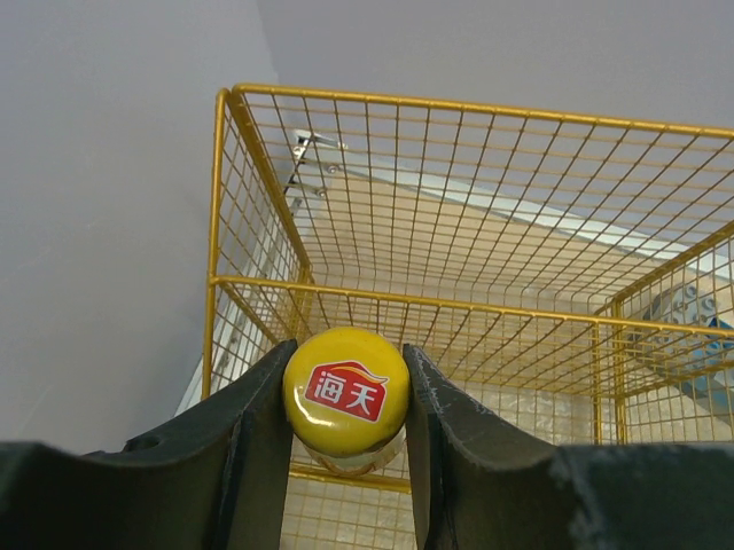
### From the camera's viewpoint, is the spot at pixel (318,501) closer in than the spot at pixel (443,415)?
no

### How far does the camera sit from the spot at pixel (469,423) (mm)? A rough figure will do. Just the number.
83

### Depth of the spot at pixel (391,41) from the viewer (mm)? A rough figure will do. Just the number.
343

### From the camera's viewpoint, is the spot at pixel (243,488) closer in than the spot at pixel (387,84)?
yes

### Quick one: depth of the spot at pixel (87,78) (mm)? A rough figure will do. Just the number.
226

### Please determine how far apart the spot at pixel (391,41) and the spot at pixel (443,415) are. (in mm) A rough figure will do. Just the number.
331

